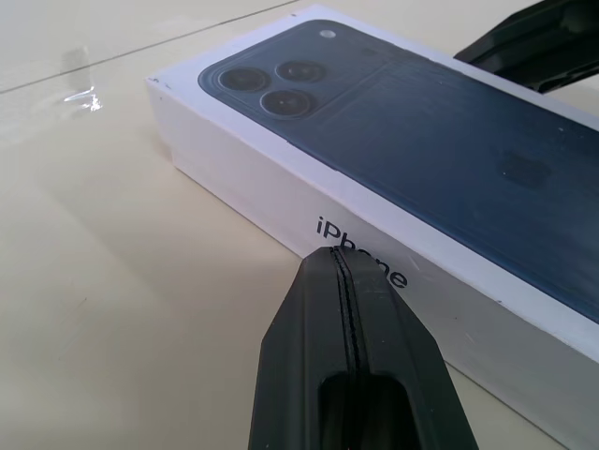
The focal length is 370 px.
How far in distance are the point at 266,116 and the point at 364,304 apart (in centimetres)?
6.7

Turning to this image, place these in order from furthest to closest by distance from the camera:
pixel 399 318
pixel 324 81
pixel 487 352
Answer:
pixel 324 81
pixel 487 352
pixel 399 318

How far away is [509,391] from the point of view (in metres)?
0.092

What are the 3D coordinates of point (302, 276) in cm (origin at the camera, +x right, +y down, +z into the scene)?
(0.1, 1.0, 7.6)

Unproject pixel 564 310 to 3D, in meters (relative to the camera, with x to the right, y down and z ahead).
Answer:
(0.054, 0.017, 0.075)

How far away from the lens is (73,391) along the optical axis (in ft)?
0.300

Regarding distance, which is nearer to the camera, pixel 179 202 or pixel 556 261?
pixel 556 261

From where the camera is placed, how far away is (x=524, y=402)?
0.092 m

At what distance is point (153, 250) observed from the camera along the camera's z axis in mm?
120

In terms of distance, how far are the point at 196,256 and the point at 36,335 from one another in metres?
0.047

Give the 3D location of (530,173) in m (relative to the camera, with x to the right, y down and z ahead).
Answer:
(0.065, -0.015, 0.103)

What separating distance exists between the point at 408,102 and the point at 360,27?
0.050 metres

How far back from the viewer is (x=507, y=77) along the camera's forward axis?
144 mm

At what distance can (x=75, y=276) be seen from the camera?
11.1 centimetres

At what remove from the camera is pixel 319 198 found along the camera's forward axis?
0.093 metres

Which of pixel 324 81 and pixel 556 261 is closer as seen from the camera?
pixel 556 261

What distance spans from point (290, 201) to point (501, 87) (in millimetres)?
91

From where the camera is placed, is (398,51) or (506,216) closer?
(506,216)

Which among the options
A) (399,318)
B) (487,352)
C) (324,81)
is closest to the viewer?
(399,318)

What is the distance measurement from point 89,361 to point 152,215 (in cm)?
5.2

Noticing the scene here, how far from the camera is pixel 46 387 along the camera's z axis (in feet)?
0.299

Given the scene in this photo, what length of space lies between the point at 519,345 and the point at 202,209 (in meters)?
0.105

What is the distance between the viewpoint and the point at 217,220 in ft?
0.432
